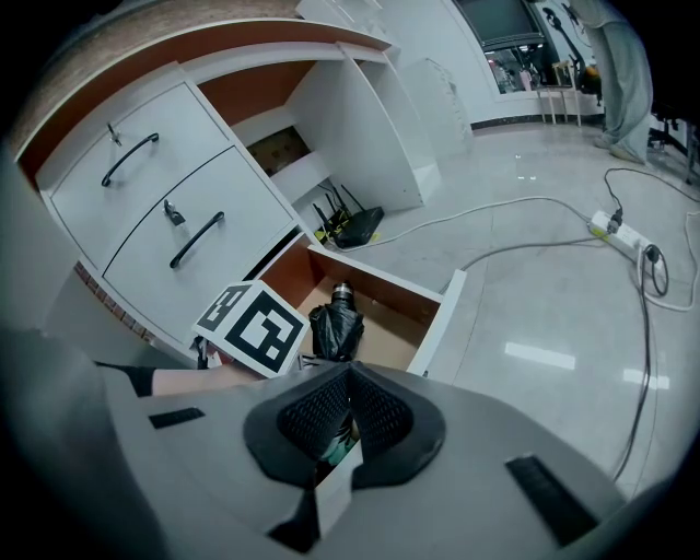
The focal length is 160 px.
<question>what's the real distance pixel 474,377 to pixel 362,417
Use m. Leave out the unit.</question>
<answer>0.239</answer>
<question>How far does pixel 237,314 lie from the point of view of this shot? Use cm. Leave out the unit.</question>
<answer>11.2</answer>
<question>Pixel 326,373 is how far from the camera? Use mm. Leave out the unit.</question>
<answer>91</answer>
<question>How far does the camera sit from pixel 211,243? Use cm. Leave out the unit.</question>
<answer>21.0</answer>
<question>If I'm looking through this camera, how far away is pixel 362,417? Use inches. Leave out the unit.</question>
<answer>3.3</answer>
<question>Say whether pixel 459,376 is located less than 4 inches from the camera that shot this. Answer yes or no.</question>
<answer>No.</answer>
